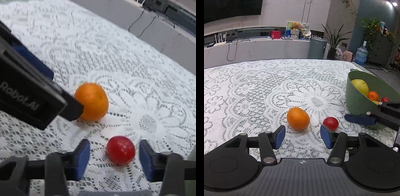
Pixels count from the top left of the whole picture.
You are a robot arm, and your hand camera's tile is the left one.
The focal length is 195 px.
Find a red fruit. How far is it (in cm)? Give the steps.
Location: (121, 149)
Edges: (120, 135), (120, 166)
Apparent span = 166 - 135 = 31 px
Physical span ≈ 3.3 cm
Distance from the camera = focal length · physical span / apparent span = 195 · 3.3 / 31 = 20.8 cm
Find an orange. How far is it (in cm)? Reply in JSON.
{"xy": [92, 101], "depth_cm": 21.5}
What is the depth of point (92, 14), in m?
0.571
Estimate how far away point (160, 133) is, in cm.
26.9
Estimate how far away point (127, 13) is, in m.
1.648
